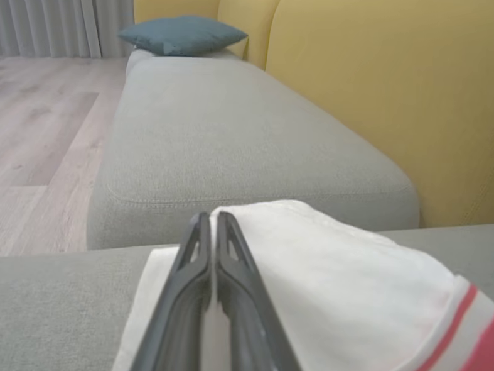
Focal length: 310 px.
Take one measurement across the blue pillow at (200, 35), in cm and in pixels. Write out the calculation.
True span ≈ 65.6 cm
Opposite edges: (118, 35), (247, 35)
Apparent span = 247 − 118 = 129 px
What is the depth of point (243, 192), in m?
0.462
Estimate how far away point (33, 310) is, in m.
0.235
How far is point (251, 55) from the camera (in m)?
1.525
